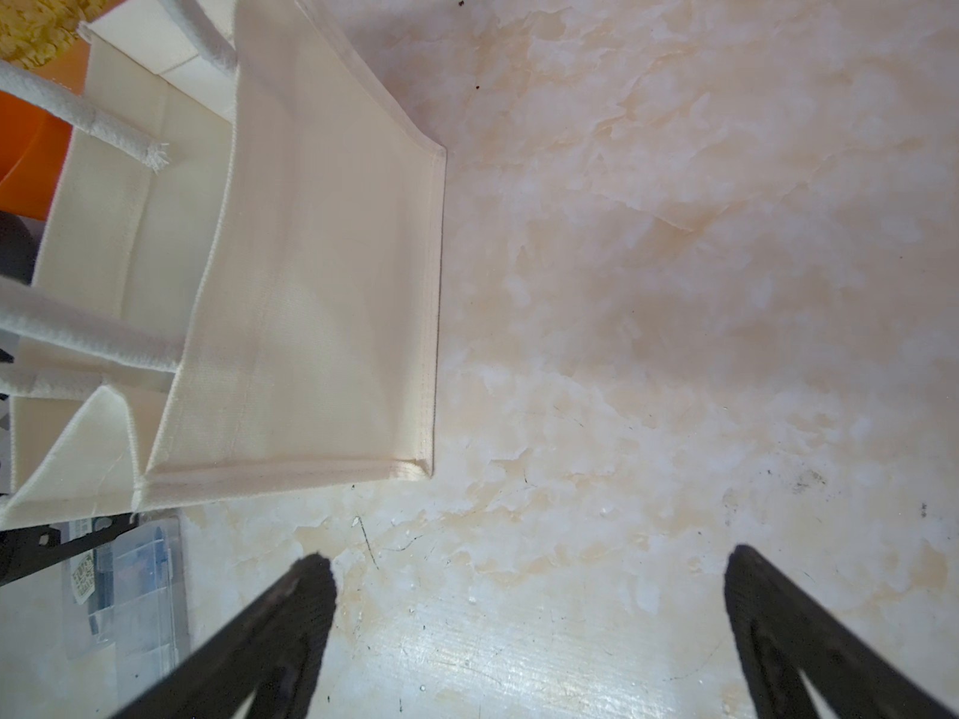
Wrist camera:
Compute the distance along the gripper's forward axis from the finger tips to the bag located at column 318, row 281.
13.0 cm more.
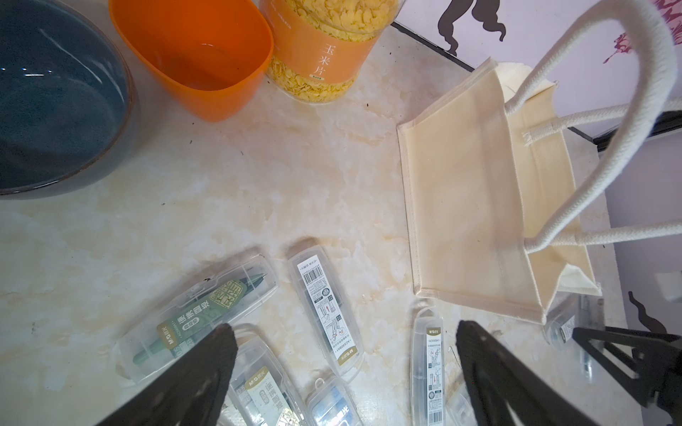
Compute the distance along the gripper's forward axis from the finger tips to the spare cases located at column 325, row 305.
12.0 cm more.
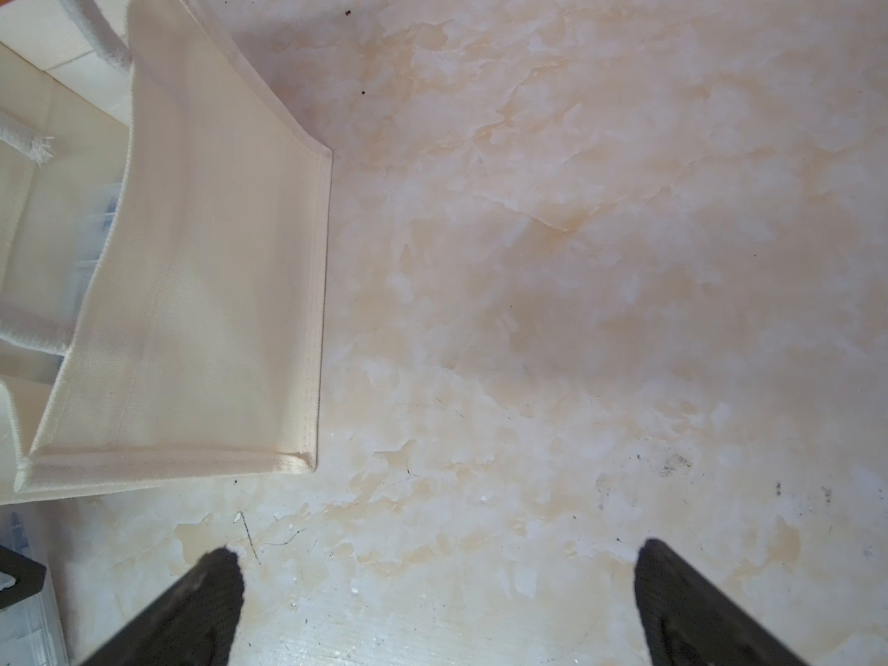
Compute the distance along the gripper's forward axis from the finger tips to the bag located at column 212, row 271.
14.1 cm more.
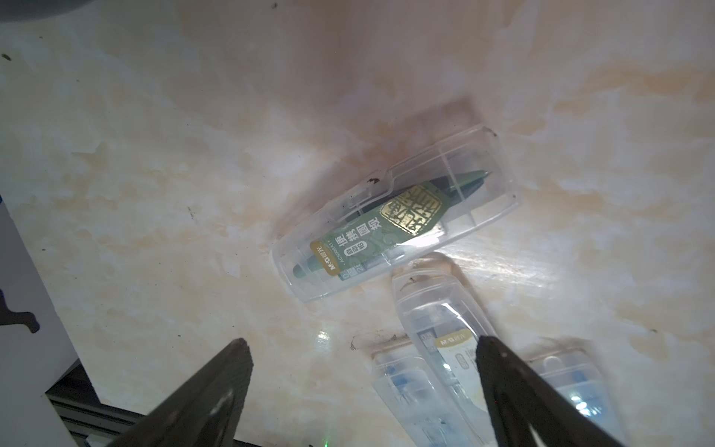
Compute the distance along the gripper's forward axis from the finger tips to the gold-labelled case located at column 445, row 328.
5.0 cm more.
